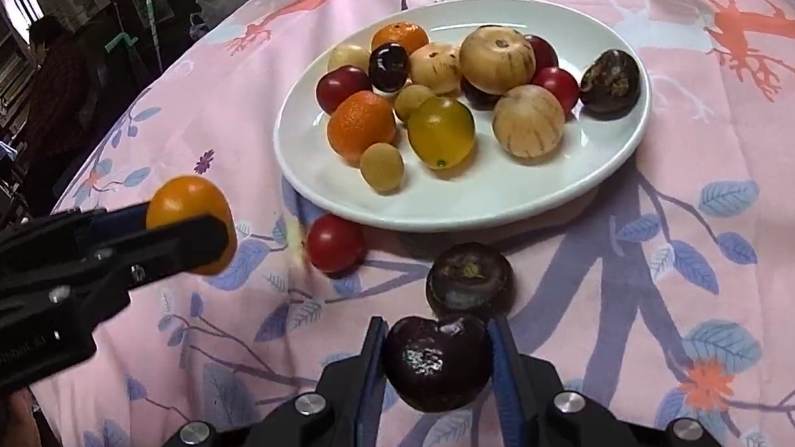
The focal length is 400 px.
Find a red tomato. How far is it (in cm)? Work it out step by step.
Location: (335, 244)
Edges: (306, 236), (364, 258)
Span in the image = sqrt((364 - 306)^2 + (258 - 236)^2) = 62 px
Physical span ≈ 3.3 cm
Distance from the camera = focal length * physical span / span in the image = 400 * 3.3 / 62 = 21.3 cm
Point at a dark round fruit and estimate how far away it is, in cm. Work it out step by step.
Location: (472, 282)
Edges: (426, 279), (514, 282)
Span in the image = sqrt((514 - 426)^2 + (282 - 279)^2) = 88 px
Physical span ≈ 4.0 cm
Distance from the camera = focal length * physical span / span in the image = 400 * 4.0 / 88 = 18.2 cm
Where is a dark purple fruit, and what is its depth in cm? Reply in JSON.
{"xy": [437, 361], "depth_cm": 10.8}
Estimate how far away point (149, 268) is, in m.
0.103
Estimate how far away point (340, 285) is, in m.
0.209
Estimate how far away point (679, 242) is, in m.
0.184
